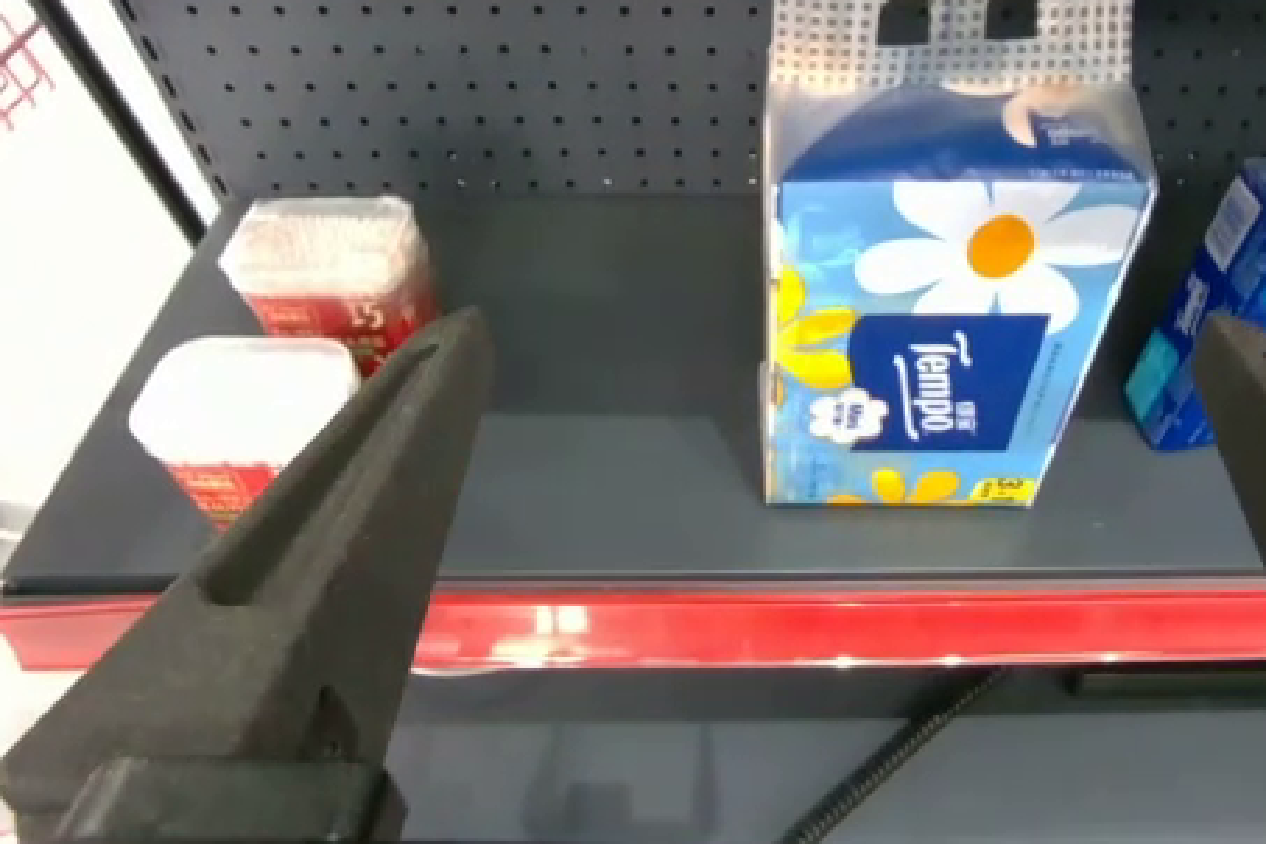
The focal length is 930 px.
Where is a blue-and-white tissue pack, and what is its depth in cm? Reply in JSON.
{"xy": [959, 177], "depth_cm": 32.3}
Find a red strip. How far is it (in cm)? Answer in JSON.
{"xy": [1085, 624], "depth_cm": 45.4}
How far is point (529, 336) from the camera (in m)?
0.54
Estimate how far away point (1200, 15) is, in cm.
54.4
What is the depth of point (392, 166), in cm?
60.9
